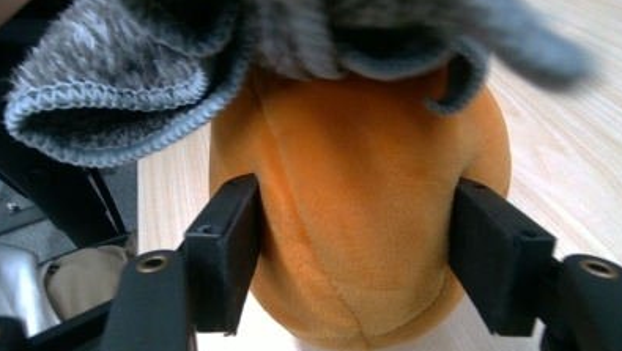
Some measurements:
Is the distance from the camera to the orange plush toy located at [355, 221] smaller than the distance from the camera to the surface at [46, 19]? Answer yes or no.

Yes.

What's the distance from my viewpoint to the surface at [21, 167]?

Approximately 14.5 inches.

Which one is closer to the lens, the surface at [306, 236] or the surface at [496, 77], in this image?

The surface at [306, 236].

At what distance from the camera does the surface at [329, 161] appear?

Approximately 3.2 inches.

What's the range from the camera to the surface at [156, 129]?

Approximately 3.1 inches.

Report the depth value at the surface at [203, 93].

Approximately 3.0 inches.

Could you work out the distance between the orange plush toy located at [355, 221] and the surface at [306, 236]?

Approximately 0.5 inches.

